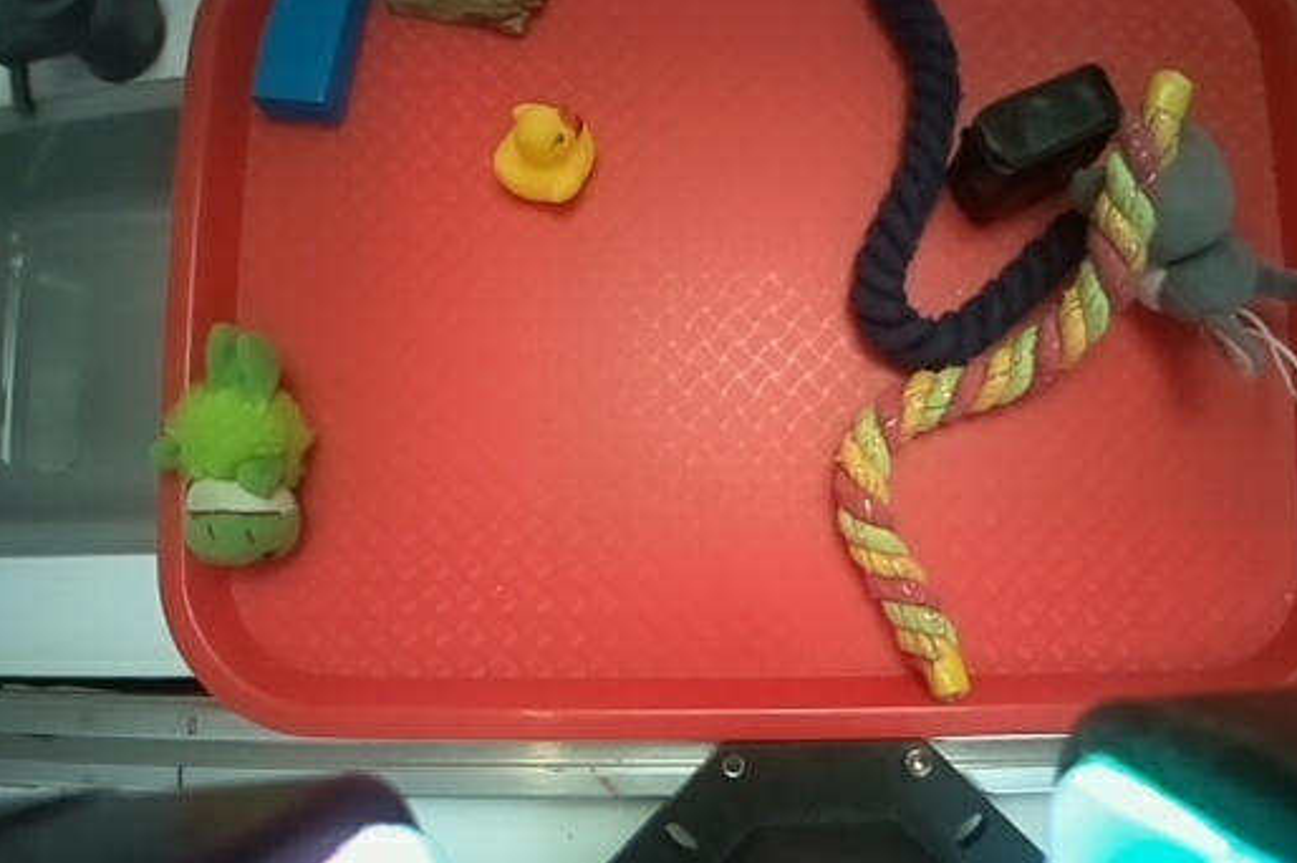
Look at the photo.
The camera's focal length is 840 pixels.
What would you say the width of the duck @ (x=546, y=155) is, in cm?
3 cm
